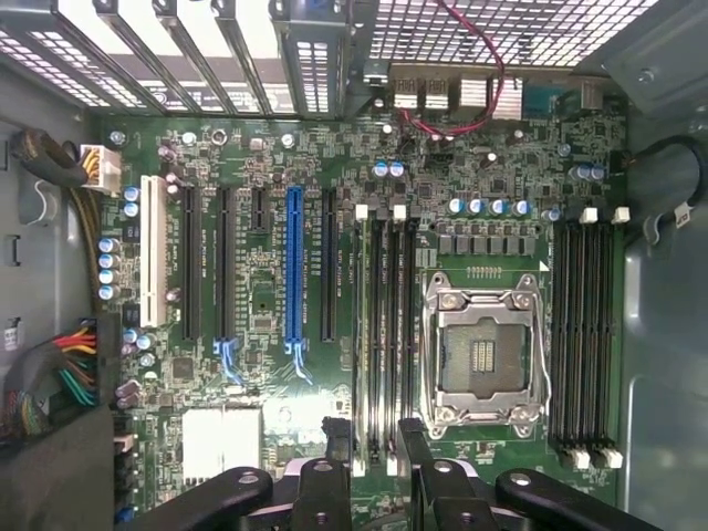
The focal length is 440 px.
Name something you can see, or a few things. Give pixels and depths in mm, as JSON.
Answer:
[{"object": "CPU socket", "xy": [483, 354], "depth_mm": 270}, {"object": "ram", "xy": [360, 332], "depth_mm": 268}]

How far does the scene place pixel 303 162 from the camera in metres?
0.27

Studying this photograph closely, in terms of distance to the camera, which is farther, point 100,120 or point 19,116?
point 100,120

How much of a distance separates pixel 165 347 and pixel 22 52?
0.534ft

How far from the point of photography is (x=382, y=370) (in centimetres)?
26.8

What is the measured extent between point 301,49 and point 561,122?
18.2cm

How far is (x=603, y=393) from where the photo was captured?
273 mm

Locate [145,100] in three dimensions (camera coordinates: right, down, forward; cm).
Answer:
(-11.4, -9.3, 23.6)

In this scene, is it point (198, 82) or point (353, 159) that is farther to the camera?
point (353, 159)

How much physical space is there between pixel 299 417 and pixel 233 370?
0.05 metres

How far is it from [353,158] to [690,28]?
0.547 ft

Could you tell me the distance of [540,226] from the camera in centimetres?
27.2

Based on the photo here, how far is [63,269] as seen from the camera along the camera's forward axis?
0.23 m

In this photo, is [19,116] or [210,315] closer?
[19,116]

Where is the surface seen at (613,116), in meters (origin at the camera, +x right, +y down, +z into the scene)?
(0.166, -0.098, 0.275)

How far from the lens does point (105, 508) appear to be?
0.757 feet

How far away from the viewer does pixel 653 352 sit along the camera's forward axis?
0.838ft

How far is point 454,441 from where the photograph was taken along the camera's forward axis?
27.3 cm
